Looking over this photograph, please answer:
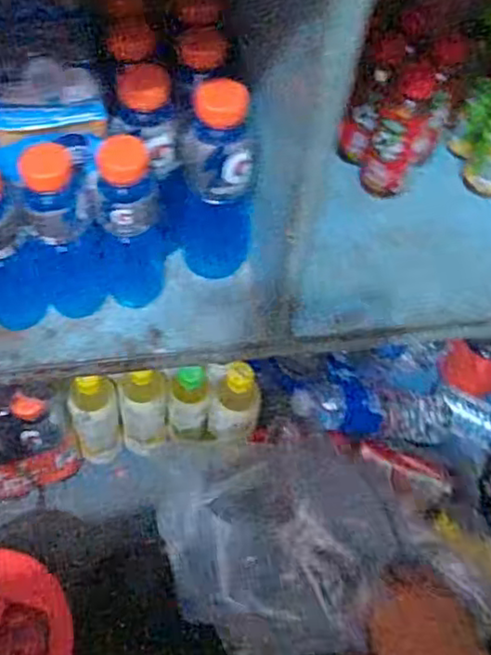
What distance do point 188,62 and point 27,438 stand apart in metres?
0.485

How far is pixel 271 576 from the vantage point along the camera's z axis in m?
0.608

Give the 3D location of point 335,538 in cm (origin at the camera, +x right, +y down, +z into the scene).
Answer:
(7.0, 17.6, 61.7)

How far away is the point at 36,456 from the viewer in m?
0.816

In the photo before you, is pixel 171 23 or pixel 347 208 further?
pixel 347 208

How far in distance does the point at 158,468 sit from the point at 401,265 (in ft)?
1.099

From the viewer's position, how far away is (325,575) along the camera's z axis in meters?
0.597

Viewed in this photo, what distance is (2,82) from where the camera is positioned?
0.479m

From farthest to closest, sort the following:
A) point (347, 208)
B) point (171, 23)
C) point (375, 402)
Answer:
point (375, 402)
point (347, 208)
point (171, 23)

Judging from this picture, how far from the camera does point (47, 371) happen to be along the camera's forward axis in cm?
59.9

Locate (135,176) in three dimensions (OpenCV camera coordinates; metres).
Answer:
(-0.088, -0.119, 0.499)

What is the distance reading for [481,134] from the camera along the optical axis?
0.700 m

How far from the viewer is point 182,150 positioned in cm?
53.3

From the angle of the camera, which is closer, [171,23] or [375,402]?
[171,23]

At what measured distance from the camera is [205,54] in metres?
0.538

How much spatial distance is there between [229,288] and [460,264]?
23.4 cm

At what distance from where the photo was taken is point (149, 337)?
2.025 feet

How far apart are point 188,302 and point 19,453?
0.320 metres

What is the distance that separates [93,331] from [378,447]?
0.434 m

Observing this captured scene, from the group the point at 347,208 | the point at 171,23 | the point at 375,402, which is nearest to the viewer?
the point at 171,23

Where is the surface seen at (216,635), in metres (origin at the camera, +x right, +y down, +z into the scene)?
(-0.031, 0.256, 0.600)

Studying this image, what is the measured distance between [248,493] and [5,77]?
1.425 ft
